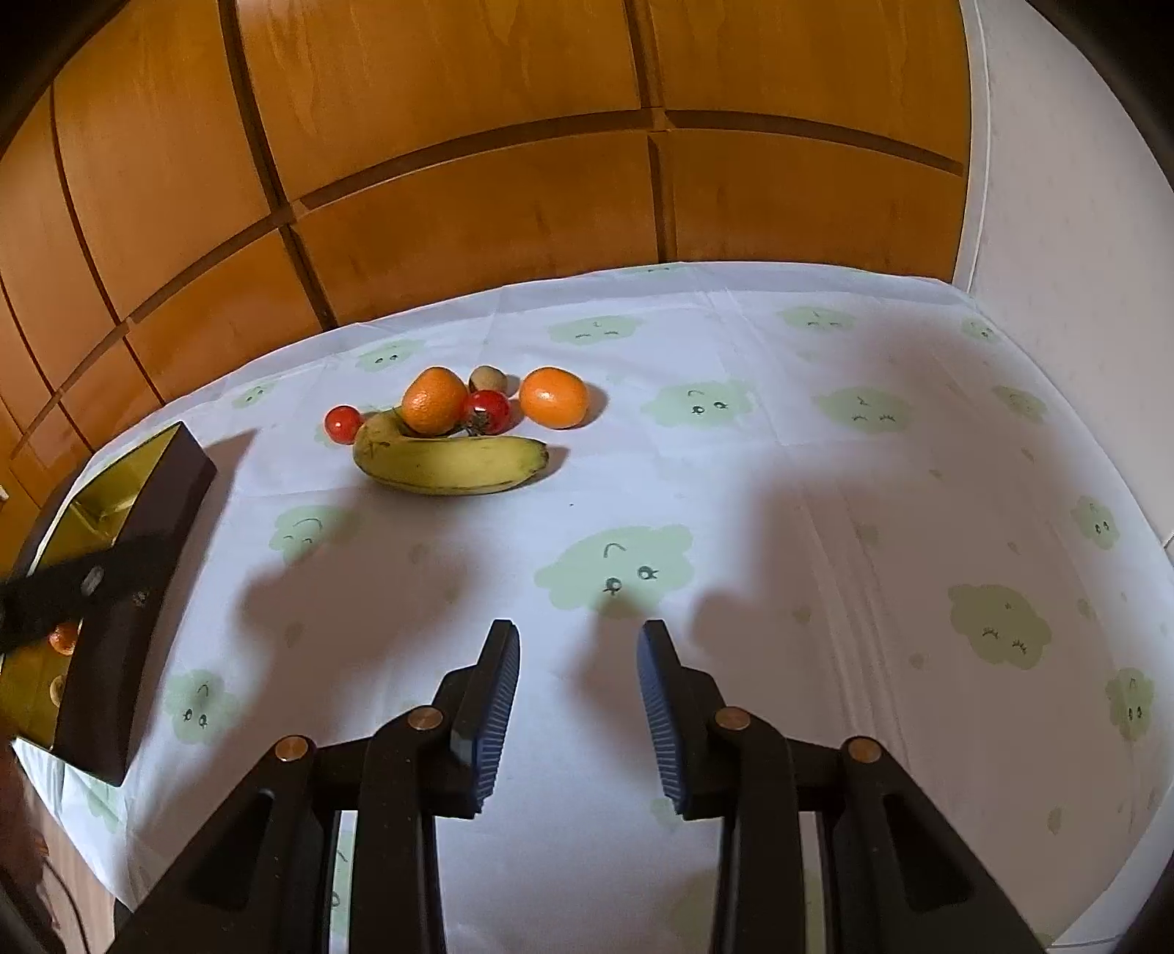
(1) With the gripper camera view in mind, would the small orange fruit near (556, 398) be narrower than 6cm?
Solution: yes
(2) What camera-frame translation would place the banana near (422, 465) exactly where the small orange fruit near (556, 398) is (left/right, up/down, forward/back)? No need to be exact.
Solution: 7cm to the right / 4cm up / 3cm forward
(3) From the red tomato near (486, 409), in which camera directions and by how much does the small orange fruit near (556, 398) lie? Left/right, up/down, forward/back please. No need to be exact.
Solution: 4cm to the right / 0cm up / 1cm back
